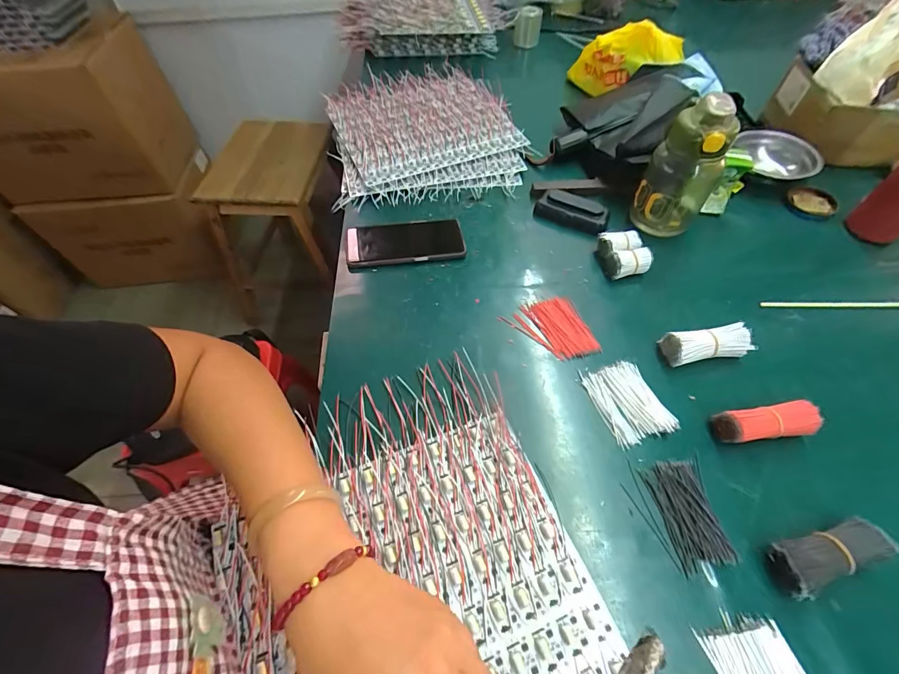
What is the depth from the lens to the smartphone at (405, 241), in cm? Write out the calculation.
Opposite edges: (345, 249), (463, 237)
True span parallel to the image plane ~ 16.9 cm
Span in pixels = sqrt((463 - 345)**2 + (249 - 237)**2) = 119 px
Focal length ~ 390 px
Depth = focal length * true span / span in pixels = 390 * 16.9 / 119 = 55.4 cm
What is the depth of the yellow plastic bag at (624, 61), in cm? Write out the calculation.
Opposite edges: (569, 81), (680, 36)
True span parallel to the image plane ~ 22.0 cm
Span in pixels = sqrt((680 - 569)**2 + (81 - 36)**2) = 120 px
Depth = focal length * true span / span in pixels = 390 * 22.0 / 120 = 71.5 cm
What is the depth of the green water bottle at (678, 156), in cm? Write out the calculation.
Opposite edges: (721, 91), (654, 236)
True span parallel to the image plane ~ 21.0 cm
Span in pixels = sqrt((721 - 654)**2 + (236 - 91)**2) = 160 px
Depth = focal length * true span / span in pixels = 390 * 21.0 / 160 = 51.2 cm
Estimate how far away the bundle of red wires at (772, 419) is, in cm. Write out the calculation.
Opposite edges: (709, 429), (822, 416)
True span parallel to the image plane ~ 11.6 cm
Span in pixels = sqrt((822 - 709)**2 + (429 - 416)**2) = 114 px
Depth = focal length * true span / span in pixels = 390 * 11.6 / 114 = 39.7 cm
